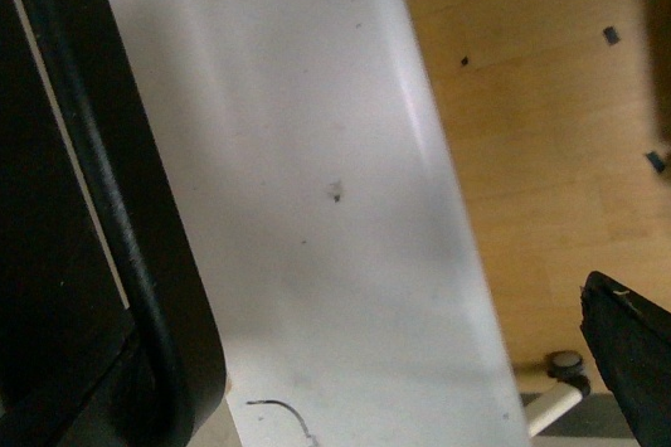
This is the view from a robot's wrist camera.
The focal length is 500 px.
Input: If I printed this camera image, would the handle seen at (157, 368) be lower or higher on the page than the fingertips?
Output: In the camera image, the handle seen at (157, 368) appears lower than the fingertips.
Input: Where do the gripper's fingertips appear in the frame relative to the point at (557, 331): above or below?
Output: In the frame, the gripper's fingertips are above the point at (557, 331).
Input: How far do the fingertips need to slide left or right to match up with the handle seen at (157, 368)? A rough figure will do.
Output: Roughly 4 cm left.
